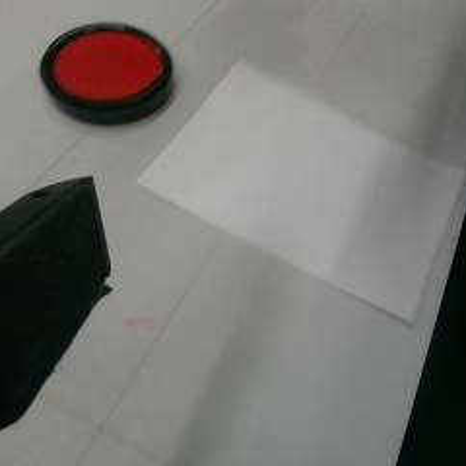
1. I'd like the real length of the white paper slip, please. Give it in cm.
15.0
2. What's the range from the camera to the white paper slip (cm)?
22.3
